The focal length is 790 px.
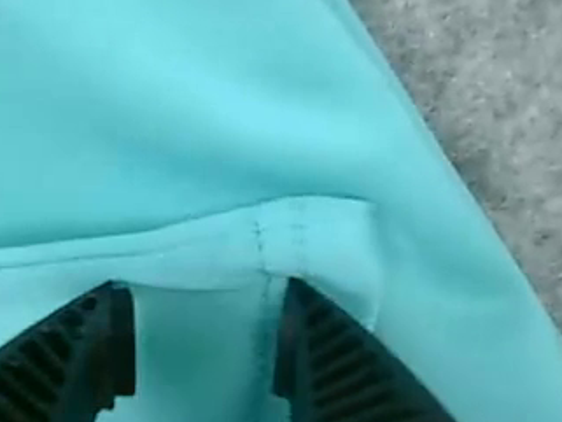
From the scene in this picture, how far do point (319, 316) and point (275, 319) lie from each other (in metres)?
0.019

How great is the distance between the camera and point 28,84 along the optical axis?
4.89 inches

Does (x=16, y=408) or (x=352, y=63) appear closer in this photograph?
(x=16, y=408)

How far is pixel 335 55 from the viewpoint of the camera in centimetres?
12.6

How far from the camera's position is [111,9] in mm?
120

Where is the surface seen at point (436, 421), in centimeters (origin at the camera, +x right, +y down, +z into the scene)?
(1.9, 2.6, 10.0)

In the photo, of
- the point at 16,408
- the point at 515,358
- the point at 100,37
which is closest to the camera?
the point at 16,408

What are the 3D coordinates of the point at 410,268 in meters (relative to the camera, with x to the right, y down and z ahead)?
(0.022, 0.010, 0.140)

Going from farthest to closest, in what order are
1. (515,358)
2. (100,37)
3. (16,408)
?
(515,358)
(100,37)
(16,408)

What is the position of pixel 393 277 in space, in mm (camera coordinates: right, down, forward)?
(19, 11, 140)

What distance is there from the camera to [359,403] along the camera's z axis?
4.08 inches

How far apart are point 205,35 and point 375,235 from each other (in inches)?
1.72

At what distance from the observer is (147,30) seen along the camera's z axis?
12.2 cm

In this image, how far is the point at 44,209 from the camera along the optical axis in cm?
13.2

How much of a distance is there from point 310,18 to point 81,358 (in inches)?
2.42

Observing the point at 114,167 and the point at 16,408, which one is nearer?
the point at 16,408

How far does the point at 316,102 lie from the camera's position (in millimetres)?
128

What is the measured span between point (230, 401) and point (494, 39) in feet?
0.255

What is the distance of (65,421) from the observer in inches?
3.91

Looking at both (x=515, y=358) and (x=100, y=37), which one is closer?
(x=100, y=37)

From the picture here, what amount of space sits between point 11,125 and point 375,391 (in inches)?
2.79

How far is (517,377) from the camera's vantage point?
14.8 centimetres
